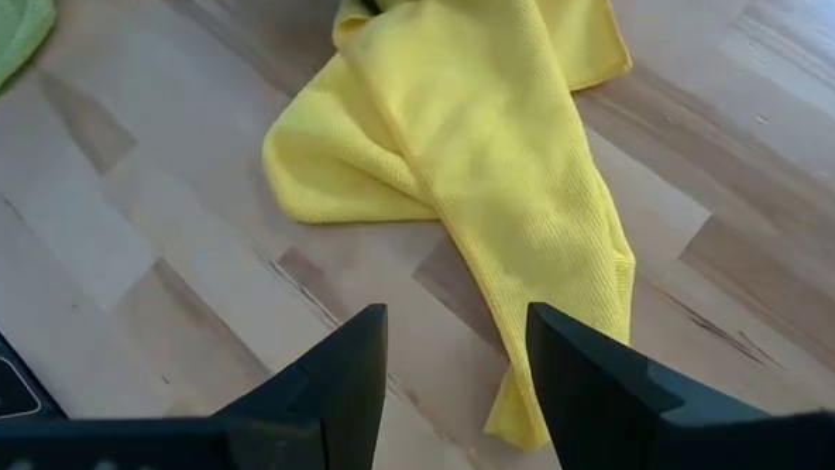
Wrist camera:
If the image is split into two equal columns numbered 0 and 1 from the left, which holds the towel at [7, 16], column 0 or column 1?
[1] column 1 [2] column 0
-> 2
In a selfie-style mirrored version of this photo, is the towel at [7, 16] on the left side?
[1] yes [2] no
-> 2
